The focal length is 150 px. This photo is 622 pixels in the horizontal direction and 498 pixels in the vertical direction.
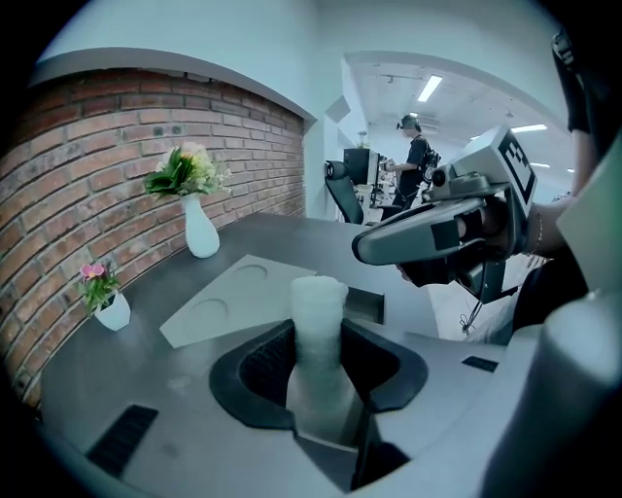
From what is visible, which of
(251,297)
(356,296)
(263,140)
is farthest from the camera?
(263,140)

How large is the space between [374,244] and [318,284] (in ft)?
0.175

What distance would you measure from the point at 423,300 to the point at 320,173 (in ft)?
4.136

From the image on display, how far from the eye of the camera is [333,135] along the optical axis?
48.68 inches

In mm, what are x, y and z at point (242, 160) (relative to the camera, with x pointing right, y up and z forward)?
(-364, 458, 648)

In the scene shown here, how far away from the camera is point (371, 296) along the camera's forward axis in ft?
0.842

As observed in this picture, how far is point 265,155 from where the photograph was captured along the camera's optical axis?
789 mm

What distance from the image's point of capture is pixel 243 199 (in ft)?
2.375

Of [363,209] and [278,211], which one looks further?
[363,209]

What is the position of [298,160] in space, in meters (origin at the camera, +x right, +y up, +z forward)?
(-0.122, 0.759, 1.142)

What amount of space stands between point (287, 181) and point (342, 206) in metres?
0.479

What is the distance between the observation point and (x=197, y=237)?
15.04 inches

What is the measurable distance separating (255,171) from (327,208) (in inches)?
33.11

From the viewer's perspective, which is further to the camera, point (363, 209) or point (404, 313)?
point (363, 209)

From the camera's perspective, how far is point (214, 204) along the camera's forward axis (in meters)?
0.573

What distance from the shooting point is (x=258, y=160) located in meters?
0.747

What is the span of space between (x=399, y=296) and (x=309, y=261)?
0.804 ft

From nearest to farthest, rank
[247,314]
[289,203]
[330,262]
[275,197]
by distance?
[247,314] → [330,262] → [275,197] → [289,203]

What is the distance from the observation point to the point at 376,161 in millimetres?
1763

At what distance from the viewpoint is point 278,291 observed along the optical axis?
0.247m

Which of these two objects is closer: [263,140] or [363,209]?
[263,140]

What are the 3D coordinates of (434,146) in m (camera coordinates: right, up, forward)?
(3.947, 3.322, 3.354)

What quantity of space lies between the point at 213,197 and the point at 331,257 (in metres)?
0.573
